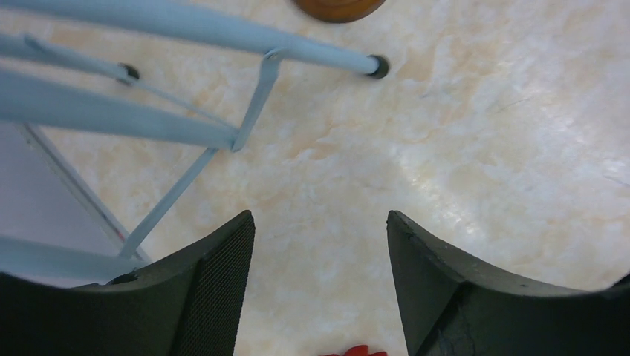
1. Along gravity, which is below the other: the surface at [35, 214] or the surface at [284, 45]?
Of the surface at [35, 214] and the surface at [284, 45], the surface at [35, 214] is lower.
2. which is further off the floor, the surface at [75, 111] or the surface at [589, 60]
Of the surface at [75, 111] and the surface at [589, 60], the surface at [75, 111] is higher.
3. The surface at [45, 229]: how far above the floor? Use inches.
Measured up from the floor, the surface at [45, 229] is at 1.0 inches.
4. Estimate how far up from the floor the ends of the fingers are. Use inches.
The fingertips are 6.0 inches off the floor.
